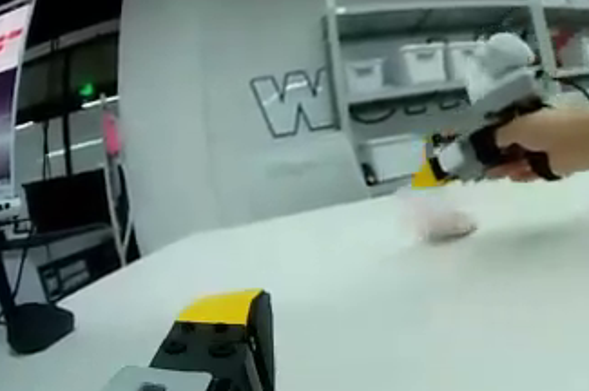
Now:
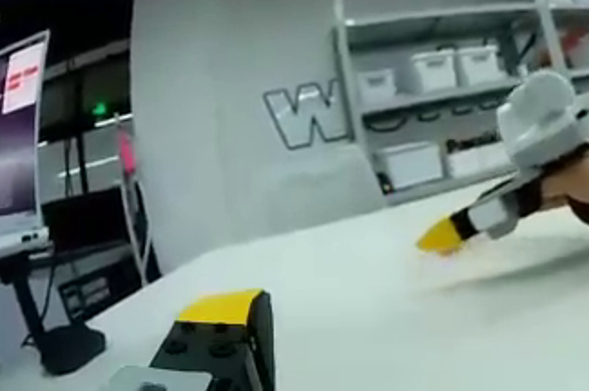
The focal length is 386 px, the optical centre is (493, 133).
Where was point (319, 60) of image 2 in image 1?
[308, 48]
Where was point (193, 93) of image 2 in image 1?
[180, 76]
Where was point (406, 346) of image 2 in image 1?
[389, 338]
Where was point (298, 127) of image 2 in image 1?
[284, 115]
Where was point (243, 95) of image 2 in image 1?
[231, 80]
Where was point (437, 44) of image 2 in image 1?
[427, 37]
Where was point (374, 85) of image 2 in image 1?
[362, 76]
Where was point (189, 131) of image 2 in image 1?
[174, 114]
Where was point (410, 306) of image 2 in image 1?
[393, 296]
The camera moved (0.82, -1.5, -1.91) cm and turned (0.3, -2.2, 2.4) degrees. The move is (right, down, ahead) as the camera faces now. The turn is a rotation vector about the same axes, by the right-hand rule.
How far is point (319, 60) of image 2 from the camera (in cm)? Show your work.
In image 1: (308, 48)
Lens distortion: too large to triangulate
Estimated depth ≈ 270.7 cm
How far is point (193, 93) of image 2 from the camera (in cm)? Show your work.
In image 1: (180, 76)
Lens distortion: too large to triangulate
Estimated depth ≈ 224.8 cm
